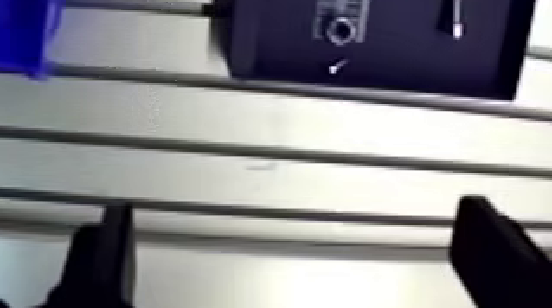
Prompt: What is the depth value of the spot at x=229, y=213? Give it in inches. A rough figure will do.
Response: about 20in

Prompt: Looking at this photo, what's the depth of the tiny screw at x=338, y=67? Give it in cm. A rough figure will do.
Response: about 46cm

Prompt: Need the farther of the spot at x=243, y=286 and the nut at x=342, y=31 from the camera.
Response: the spot at x=243, y=286

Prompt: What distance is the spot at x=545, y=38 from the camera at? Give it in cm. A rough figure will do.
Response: about 48cm

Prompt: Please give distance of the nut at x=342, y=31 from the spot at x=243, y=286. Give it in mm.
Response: about 215mm

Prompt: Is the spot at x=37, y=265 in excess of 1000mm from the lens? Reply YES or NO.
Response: NO

